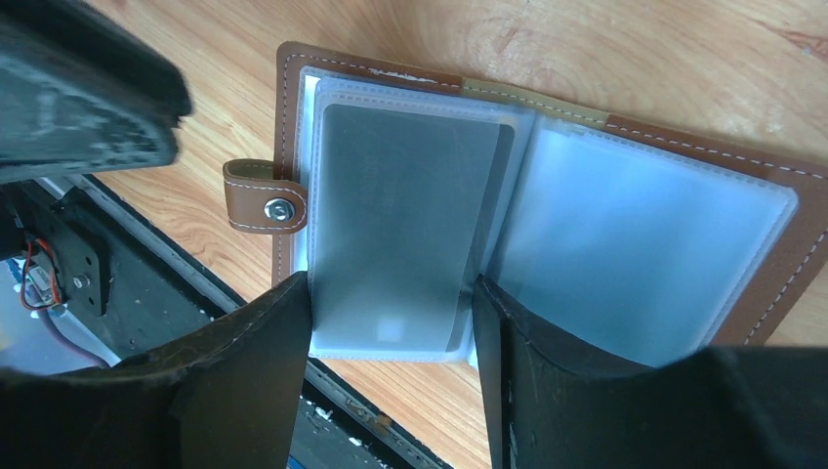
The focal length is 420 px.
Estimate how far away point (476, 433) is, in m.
0.185
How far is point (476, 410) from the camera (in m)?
0.179
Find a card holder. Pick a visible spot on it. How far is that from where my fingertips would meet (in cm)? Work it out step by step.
Where the fingertips would meet: pixel (392, 283), depth ≈ 14.9 cm
Card holder: pixel (640, 225), depth ≈ 11.0 cm
Forward = object depth − fingertip depth = 11.0 − 14.9 = -3.9 cm
Right of the fingertips ≈ 6.7 cm
Down from the fingertips ≈ -2.0 cm
Straight-line distance = √(forward² + right² + down²) = √((-3.9)² + 6.7² + (-2.0)²) = 8.0 cm
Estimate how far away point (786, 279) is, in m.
0.106
